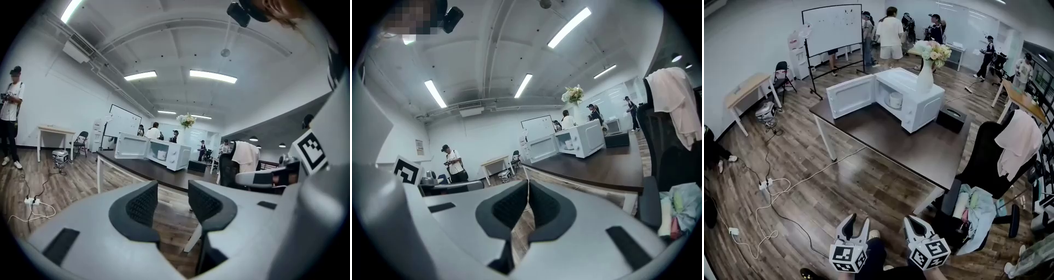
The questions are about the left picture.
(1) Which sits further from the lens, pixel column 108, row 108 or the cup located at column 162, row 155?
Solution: pixel column 108, row 108
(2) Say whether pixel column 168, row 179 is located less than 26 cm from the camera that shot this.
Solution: No
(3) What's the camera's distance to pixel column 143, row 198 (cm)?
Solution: 6.9
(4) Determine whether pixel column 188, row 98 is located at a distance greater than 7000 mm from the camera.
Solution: No
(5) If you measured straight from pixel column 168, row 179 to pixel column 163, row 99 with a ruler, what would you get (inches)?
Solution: 221.3
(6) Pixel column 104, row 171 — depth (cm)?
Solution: 159.2
